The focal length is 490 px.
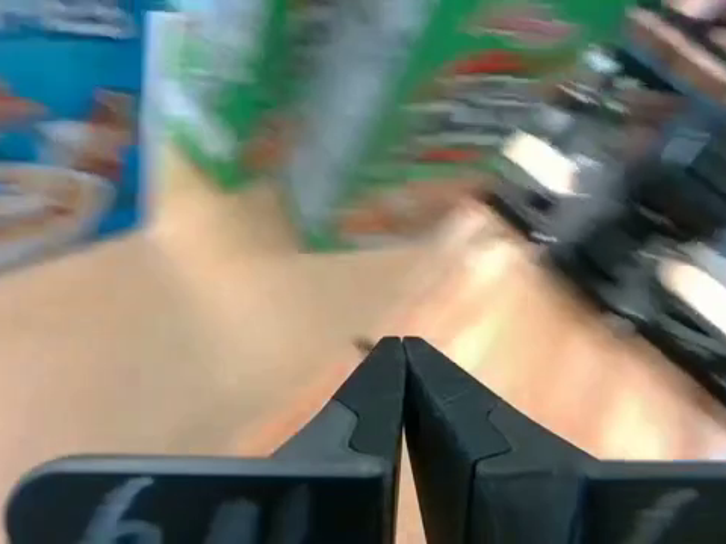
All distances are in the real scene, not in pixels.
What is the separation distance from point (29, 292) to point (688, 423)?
0.521m

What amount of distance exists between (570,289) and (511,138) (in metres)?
0.356

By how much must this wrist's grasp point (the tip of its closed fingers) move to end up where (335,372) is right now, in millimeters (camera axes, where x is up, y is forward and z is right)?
(-16, 64, -20)

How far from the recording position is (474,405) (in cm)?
7.2

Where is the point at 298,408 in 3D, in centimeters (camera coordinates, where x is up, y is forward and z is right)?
(-4.5, 16.1, -2.1)

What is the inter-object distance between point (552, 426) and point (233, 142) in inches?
13.25

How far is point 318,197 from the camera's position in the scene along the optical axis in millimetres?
182

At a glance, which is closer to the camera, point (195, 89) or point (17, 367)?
point (17, 367)

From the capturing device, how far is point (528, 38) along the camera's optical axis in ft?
0.455

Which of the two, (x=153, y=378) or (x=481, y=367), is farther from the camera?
(x=481, y=367)

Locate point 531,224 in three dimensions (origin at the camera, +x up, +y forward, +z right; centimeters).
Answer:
(4.9, 50.6, 17.4)

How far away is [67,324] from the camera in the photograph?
148 mm

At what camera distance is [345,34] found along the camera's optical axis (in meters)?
0.145

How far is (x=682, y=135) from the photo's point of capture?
0.407 metres

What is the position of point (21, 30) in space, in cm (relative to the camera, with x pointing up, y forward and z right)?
(4.9, 9.9, -6.9)

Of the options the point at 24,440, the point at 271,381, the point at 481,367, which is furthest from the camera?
the point at 481,367

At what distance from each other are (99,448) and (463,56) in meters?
0.147

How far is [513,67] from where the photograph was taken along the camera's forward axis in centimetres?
14.7

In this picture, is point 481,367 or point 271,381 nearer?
point 271,381

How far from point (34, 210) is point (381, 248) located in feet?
0.418

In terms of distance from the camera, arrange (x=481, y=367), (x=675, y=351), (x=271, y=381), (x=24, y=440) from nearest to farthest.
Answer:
1. (x=24, y=440)
2. (x=271, y=381)
3. (x=481, y=367)
4. (x=675, y=351)

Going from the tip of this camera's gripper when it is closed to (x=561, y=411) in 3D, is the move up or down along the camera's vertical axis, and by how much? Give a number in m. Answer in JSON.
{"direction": "down", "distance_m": 0.095}

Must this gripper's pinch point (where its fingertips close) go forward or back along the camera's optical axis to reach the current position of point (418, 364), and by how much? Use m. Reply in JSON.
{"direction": "back", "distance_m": 0.021}

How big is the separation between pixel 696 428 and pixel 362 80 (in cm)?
47.8

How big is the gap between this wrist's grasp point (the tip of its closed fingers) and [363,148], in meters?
0.078

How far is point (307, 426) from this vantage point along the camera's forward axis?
0.212 ft

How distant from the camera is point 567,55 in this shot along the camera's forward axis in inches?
6.01
